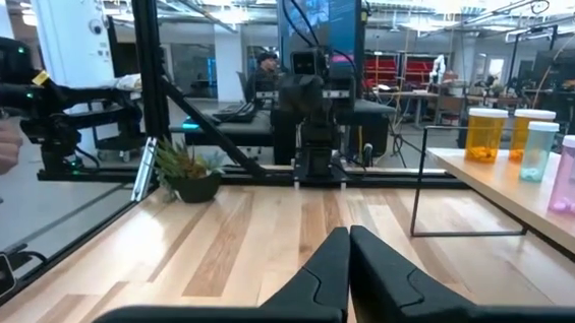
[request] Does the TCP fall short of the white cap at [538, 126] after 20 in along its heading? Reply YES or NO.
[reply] NO
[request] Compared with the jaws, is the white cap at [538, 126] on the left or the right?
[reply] right
